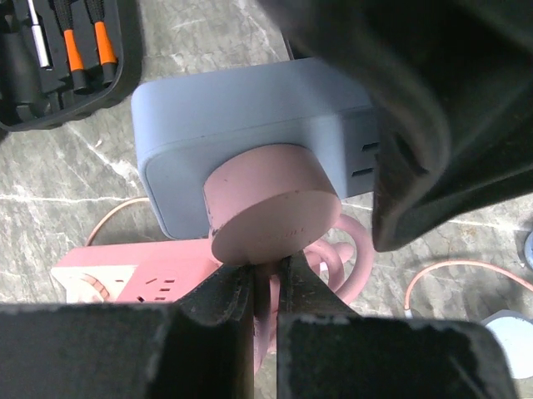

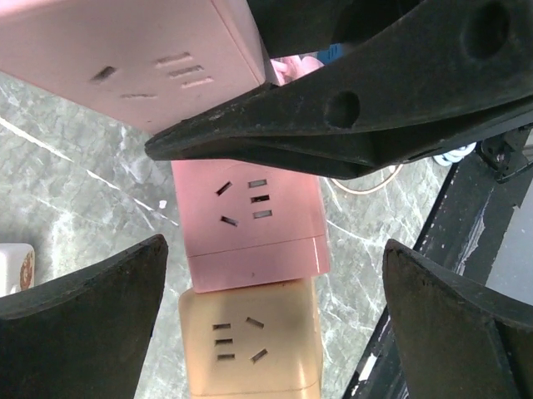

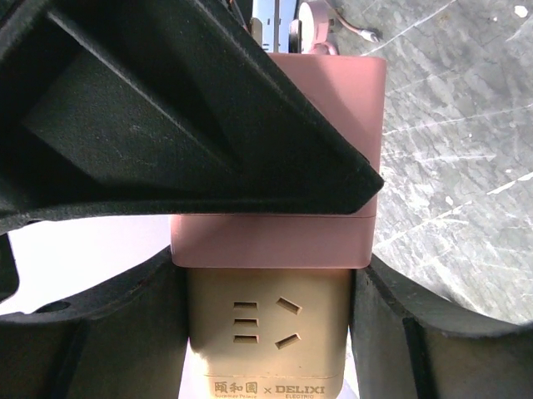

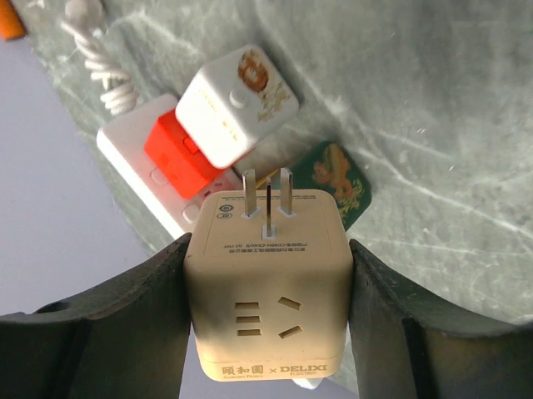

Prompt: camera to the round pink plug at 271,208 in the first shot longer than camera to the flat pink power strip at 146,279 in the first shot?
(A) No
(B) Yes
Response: (A)

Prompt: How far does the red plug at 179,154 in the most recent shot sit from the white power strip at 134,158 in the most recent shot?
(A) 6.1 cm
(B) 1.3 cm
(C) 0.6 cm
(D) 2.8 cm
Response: (A)

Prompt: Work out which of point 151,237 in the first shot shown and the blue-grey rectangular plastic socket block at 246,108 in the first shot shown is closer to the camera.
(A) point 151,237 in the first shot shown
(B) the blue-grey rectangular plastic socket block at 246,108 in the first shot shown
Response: (B)

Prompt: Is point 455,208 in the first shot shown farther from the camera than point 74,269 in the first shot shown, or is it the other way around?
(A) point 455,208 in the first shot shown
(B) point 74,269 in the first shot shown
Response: (B)

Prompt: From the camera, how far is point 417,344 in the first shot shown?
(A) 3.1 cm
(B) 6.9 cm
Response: (A)

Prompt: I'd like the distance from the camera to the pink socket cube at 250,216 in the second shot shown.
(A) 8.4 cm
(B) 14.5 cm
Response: (B)

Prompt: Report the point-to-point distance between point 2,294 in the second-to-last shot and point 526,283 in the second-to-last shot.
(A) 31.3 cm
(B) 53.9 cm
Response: (A)

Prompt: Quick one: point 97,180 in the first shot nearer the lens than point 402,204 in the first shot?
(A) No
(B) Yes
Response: (A)

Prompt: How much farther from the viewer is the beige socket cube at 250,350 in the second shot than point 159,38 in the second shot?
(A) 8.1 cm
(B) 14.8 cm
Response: (A)

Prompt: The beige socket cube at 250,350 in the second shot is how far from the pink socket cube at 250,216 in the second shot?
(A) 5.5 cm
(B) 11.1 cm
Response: (A)

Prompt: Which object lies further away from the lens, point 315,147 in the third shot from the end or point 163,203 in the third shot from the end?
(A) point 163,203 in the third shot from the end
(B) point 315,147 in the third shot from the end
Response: (A)

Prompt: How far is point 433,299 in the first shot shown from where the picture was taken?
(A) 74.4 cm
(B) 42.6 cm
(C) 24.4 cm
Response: (C)

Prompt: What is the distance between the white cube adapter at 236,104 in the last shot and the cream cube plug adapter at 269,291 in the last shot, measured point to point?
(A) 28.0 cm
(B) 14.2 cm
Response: (B)

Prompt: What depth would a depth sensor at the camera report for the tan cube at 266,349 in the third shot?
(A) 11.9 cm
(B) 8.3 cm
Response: (A)

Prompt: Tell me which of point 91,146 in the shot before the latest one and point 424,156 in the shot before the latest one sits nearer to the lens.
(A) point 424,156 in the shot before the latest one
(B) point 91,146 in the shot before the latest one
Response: (B)

